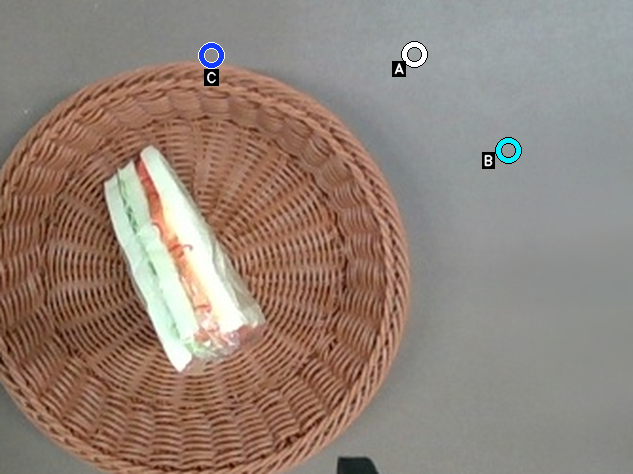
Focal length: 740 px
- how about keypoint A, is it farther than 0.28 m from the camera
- yes
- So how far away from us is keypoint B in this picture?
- 0.553 m
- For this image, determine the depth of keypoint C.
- 0.515 m
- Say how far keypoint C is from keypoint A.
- 0.146 m
